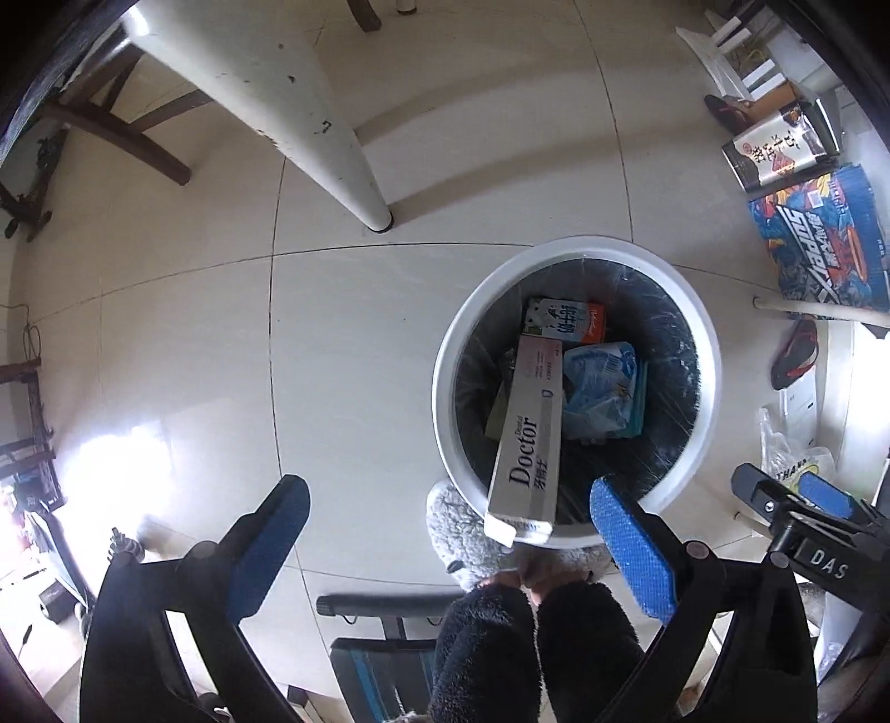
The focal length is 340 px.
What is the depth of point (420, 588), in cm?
56.3
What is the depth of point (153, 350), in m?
0.519
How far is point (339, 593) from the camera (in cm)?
57.1
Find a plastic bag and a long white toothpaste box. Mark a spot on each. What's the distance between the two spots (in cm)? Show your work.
Plastic bag: pixel (601, 372), depth ~ 30.8 cm
Long white toothpaste box: pixel (520, 513), depth ~ 20.7 cm
Offset across the image ~ 13.8 cm
Depth offset = 30.8 - 20.7 = 10.1 cm
Straight-line distance = sqrt(offset across the image**2 + depth offset**2) = sqrt(13.8**2 + 10.1**2) = 17.1 cm
